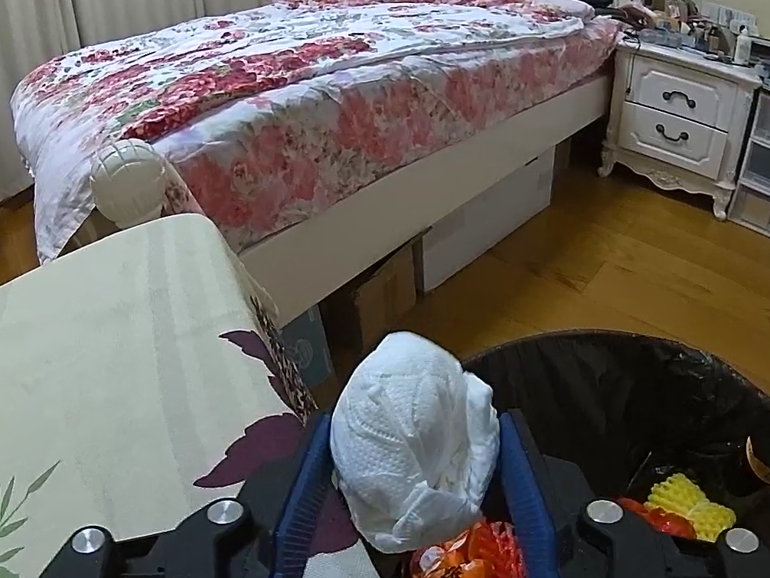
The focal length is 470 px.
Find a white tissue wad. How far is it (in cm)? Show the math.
Pixel: (413, 425)
Edges: (333, 456), (499, 421)
Size in pixels = √((499 − 333)² + (456 − 421)²) = 170 px
Physical size ≈ 3.9 cm
Depth = focal length × physical size / size in pixels = 470 × 3.9 / 170 = 10.8 cm
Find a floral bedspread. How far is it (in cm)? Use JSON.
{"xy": [282, 106], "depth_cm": 59.9}
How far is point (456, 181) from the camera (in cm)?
100.5
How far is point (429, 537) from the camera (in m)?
0.097
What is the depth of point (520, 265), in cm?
128.6
